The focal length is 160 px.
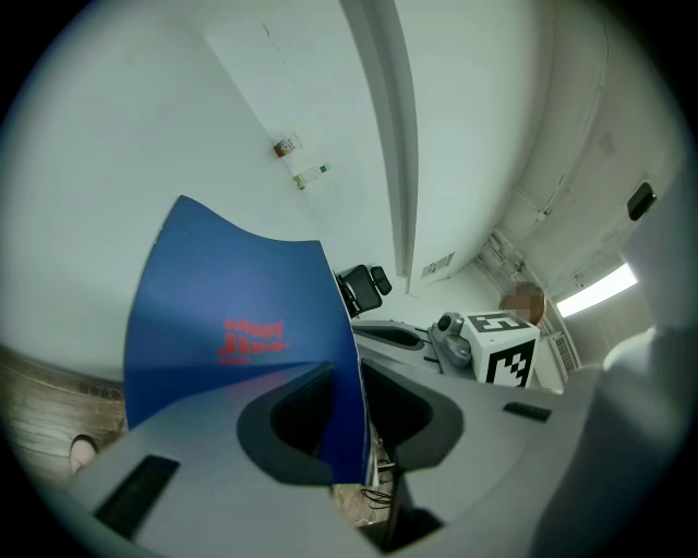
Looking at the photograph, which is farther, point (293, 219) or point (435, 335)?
point (293, 219)

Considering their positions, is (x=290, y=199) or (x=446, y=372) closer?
(x=446, y=372)

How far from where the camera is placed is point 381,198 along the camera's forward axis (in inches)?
45.37

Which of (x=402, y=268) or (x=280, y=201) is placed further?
(x=402, y=268)

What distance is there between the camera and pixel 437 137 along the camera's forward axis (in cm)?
71.1

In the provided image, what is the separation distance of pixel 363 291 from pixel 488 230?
2.086 meters

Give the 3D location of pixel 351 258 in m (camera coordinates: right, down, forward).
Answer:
(0.040, -0.215, 1.650)

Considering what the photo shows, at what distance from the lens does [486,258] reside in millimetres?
2472

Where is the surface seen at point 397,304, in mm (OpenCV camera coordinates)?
(904, 445, 2919)

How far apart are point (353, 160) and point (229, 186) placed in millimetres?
915

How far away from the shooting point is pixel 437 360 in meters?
0.128

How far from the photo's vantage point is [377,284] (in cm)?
182.9

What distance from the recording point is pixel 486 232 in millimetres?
2007

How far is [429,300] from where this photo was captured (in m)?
2.795

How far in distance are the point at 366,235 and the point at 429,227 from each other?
59.3 centimetres

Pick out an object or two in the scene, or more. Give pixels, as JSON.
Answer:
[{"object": "raised blue cover", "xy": [230, 317]}]

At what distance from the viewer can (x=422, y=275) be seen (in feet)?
7.679

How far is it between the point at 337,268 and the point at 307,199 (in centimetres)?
85.1
